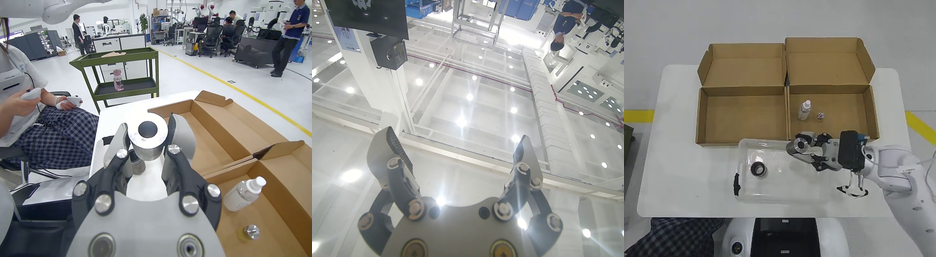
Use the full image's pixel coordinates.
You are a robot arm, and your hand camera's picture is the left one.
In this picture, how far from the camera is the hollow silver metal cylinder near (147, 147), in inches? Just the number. 4.0
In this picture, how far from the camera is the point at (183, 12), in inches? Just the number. 187.7
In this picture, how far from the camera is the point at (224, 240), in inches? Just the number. 8.5
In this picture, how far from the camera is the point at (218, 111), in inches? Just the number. 19.2
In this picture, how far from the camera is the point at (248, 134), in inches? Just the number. 15.9
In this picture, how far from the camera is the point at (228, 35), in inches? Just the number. 128.4
